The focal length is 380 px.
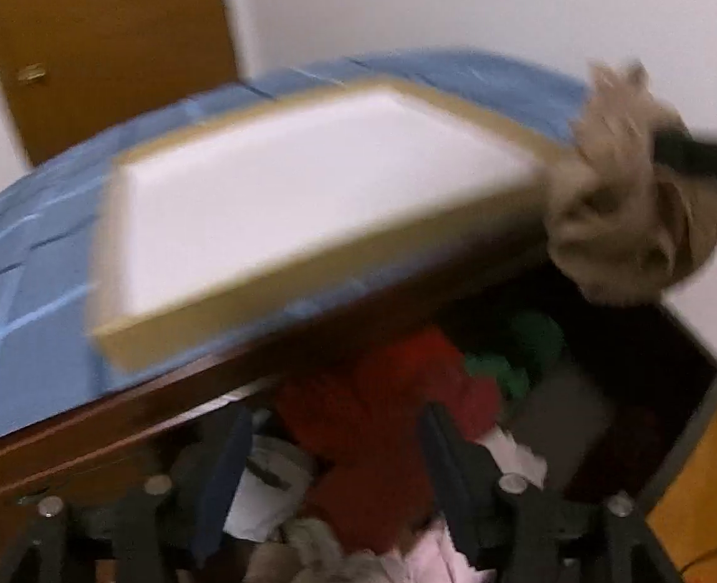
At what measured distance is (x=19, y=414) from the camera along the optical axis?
5.24 inches

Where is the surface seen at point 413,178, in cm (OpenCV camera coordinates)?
(4.0, -8.1, 26.3)

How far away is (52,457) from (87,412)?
4.9cm

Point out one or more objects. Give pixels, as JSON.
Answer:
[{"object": "red underwear", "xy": [382, 435]}, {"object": "drawer", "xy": [682, 435]}]

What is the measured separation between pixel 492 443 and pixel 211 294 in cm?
19.7

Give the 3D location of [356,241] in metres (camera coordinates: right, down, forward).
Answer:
(-0.001, -0.022, 0.166)

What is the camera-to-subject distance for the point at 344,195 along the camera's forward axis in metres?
0.250

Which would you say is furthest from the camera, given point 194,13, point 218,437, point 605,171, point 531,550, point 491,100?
point 194,13

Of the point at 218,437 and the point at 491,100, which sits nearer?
the point at 218,437

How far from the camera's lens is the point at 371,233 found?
0.167 metres

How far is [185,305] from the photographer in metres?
0.142

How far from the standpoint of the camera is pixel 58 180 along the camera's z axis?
1.221 feet

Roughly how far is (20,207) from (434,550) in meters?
0.565

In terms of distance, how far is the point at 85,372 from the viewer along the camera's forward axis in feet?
0.501

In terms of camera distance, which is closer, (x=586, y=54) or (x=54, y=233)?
(x=54, y=233)

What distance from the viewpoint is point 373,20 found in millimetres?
884

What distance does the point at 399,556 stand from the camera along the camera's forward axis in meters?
0.173

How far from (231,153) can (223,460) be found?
11.83 inches
